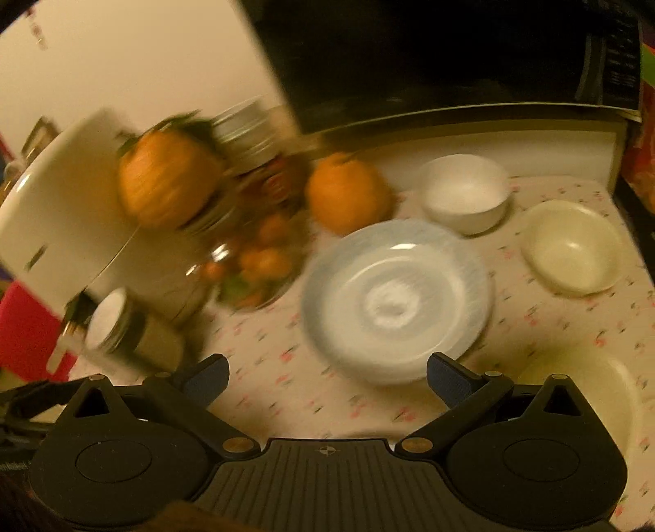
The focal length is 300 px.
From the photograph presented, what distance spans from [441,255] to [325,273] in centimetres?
12.2

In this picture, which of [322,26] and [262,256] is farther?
[262,256]

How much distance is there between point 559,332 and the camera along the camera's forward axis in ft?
0.695

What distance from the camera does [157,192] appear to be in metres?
0.225

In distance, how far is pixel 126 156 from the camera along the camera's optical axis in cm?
21.8

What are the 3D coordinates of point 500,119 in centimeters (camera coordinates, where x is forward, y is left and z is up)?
(29.8, -21.6, 20.4)

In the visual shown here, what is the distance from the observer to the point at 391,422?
0.738 feet

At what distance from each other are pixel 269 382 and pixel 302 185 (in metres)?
0.259

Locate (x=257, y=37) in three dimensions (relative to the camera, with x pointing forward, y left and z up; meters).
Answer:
(0.229, 0.071, 0.247)

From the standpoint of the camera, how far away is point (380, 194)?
332 mm

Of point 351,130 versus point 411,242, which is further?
point 351,130

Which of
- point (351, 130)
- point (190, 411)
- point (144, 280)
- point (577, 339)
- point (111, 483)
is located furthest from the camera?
point (351, 130)

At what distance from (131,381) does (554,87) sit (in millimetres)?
590

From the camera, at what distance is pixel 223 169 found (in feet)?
0.977

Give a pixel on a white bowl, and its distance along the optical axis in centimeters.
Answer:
(464,192), 33.8 centimeters

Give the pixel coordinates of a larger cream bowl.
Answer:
[585,393]

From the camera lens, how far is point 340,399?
252 millimetres

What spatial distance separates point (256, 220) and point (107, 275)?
0.603 ft

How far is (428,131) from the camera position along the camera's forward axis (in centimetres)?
33.9
